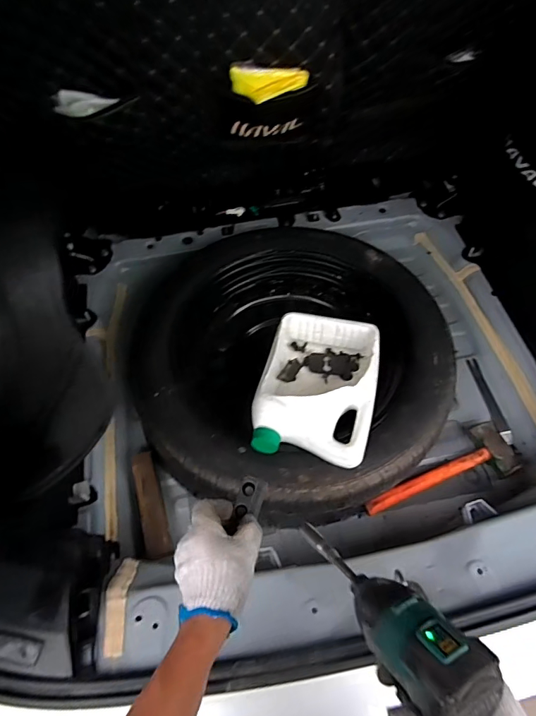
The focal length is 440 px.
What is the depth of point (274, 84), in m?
0.721
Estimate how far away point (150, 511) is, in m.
0.814
